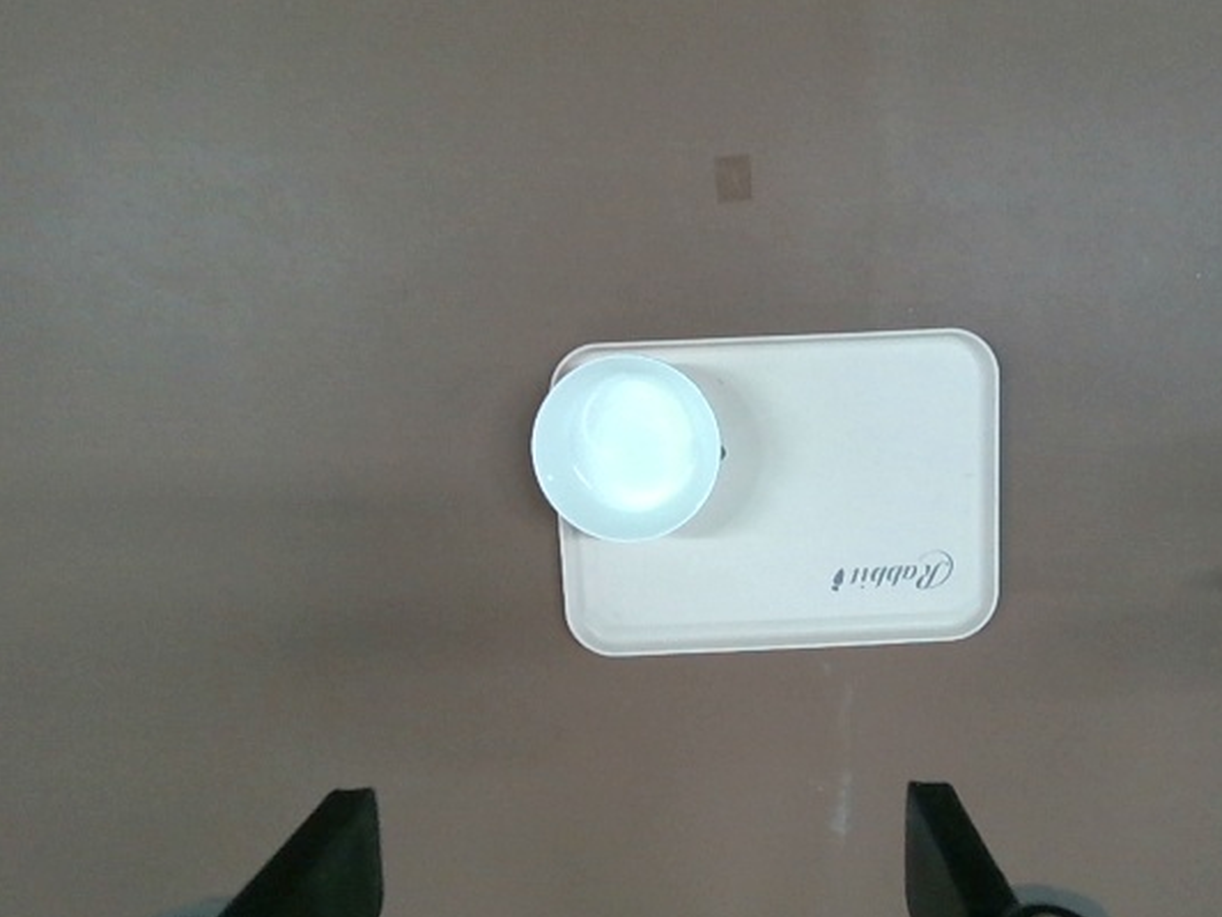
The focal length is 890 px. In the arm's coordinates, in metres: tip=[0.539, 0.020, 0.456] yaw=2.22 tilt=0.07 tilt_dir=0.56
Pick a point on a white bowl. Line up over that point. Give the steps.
White bowl: pixel (628, 437)
Going straight down, the gripper lands at: (692, 455)
Gap right in the image ≈ -0.043 m
Gap up in the image ≈ 0.011 m
Image right, in the arm's axes = (cos(yaw), sin(yaw)) = (cos(2.22), sin(2.22)) = (-0.605, 0.797)
Image up, in the arm's axes = (-sin(yaw), cos(yaw)) = (-0.797, -0.605)
Move = gap right × image right + gap up × image up = -0.043 × (-0.605, 0.797) + 0.011 × (-0.797, -0.605) = (0.017, -0.041) m
Target = tip + move = (0.539, 0.020) + (0.017, -0.041) = (0.556, -0.021) m
Length of the move = √(0.017² + (-0.041)²) = 0.044 m
Lined up before moving (within 0.02 m)? 0.044 ≥ 0.02, so no
